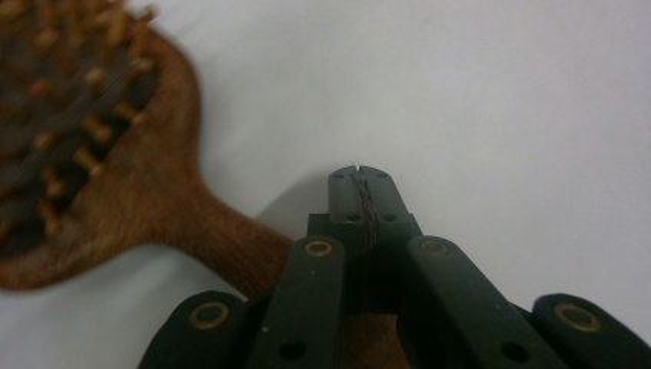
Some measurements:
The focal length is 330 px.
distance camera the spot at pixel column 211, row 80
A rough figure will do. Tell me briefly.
Roughly 11cm.
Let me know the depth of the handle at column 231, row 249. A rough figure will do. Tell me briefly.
8cm, roughly.
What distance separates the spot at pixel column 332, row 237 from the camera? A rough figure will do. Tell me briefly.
8cm, roughly.
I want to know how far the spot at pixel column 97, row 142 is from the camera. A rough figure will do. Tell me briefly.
Estimated at 8cm.
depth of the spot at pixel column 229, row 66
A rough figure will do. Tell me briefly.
The camera is 11cm from the spot at pixel column 229, row 66.
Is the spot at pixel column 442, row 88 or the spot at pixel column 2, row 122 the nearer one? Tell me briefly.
It's the spot at pixel column 2, row 122.
